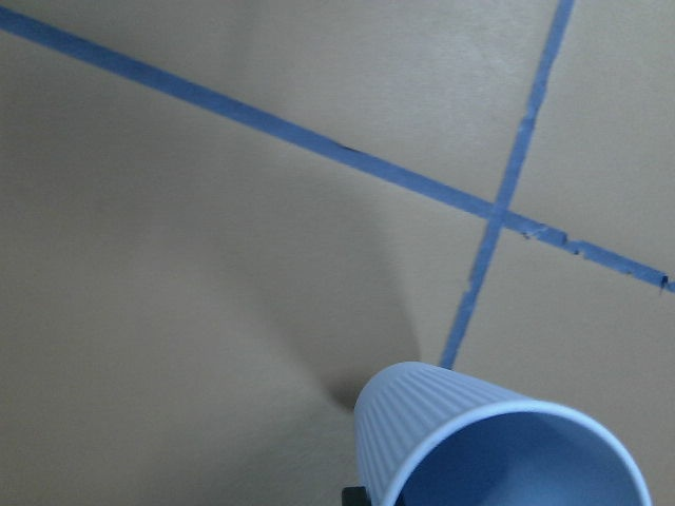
How much distance separates the camera from the spot at <374, 290>?
[A] 6.2 inches
[B] 3.7 inches
[C] 10.4 inches
[C] 10.4 inches
Estimate depth: the spot at <411, 316>.
[A] 10.6 inches
[B] 19.0 inches
[A] 10.6 inches
Say how far the spot at <537, 297> is from the spot at <340, 444>.
[A] 1.8 inches
[B] 3.2 inches
[C] 5.6 inches
[C] 5.6 inches
distance from camera to the spot at <537, 297>?
[A] 38.2 inches
[B] 11.3 inches
[C] 20.8 inches
[B] 11.3 inches
What is the distance between the camera and the spot at <403, 201>?
[A] 10.5 inches
[B] 2.3 inches
[C] 1.1 inches
[D] 4.9 inches
[A] 10.5 inches
Between the spot at <652, 180> and the spot at <403, 201>, how far is it?
[A] 29.7 inches
[B] 6.4 inches
[C] 13.8 inches
[D] 63.9 inches
[B] 6.4 inches
Distance, the spot at <374, 290> to the spot at <411, 316>?
[A] 1.0 inches
[B] 2.1 inches
[C] 1.5 inches
[A] 1.0 inches
For this image, determine the depth of the spot at <652, 180>.
[A] 8.2 inches
[B] 11.9 inches
[B] 11.9 inches
